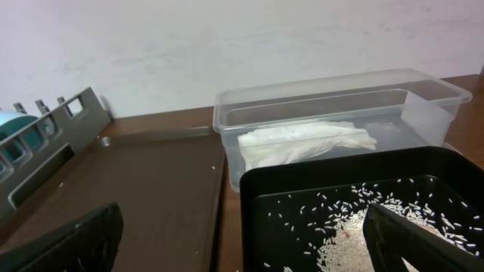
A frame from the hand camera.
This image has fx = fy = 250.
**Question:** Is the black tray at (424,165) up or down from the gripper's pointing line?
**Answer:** down

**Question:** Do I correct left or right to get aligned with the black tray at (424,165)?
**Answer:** right

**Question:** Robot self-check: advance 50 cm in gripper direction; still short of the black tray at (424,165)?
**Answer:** nope

